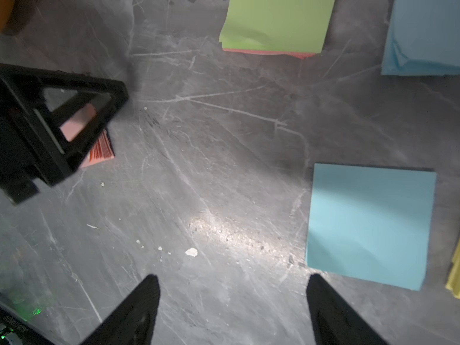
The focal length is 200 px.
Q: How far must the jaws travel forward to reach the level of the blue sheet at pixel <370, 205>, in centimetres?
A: 5.9cm.
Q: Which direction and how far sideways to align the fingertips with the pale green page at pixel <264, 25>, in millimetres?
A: Best guess: 25mm to the right.
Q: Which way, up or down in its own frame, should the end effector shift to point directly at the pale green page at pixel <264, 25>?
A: The gripper should go up.
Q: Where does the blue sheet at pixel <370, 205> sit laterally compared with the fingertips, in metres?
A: Roughly 0.104m to the right.
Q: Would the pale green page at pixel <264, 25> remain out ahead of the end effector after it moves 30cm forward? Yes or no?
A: no
